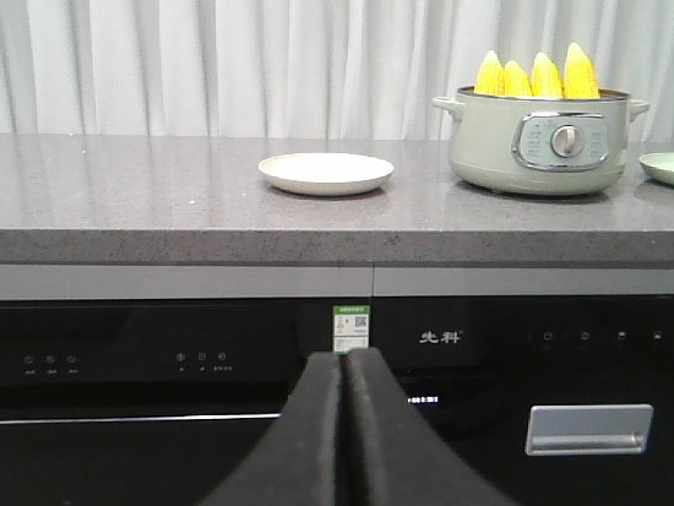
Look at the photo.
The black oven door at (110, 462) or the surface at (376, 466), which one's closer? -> the surface at (376, 466)
